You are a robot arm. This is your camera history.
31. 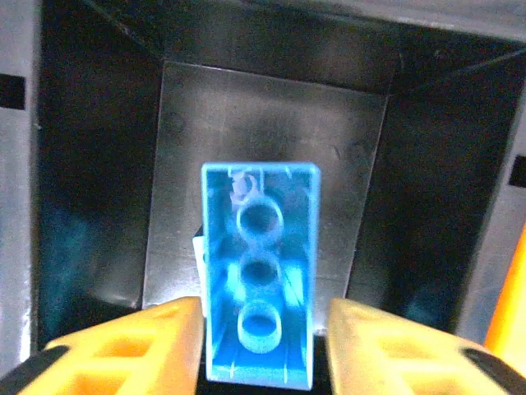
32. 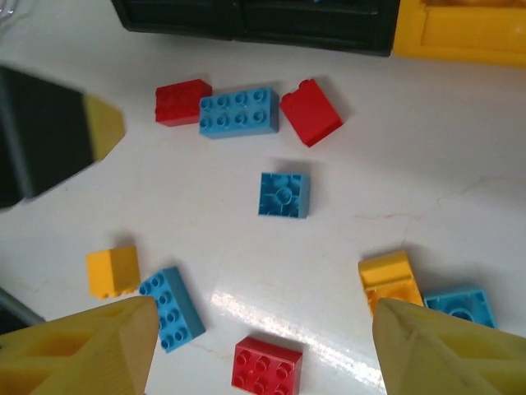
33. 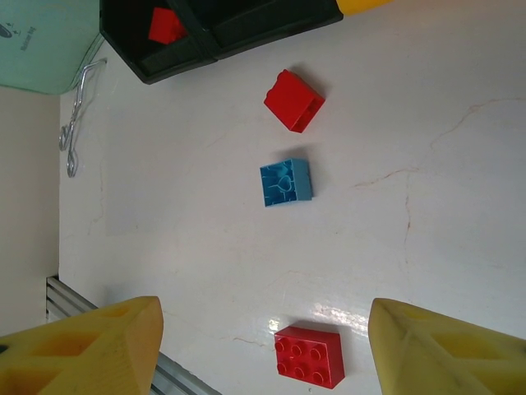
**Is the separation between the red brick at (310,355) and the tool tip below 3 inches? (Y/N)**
N

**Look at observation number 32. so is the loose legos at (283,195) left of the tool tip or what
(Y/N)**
N

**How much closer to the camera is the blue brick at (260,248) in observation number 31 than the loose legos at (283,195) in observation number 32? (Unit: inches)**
6.0 inches

